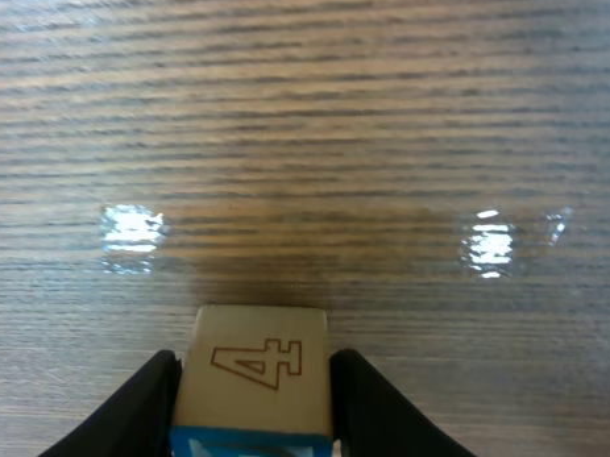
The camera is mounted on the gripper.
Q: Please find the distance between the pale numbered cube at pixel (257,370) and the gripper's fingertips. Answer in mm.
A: From the fingertips, the distance to the pale numbered cube at pixel (257,370) comes to 12 mm.
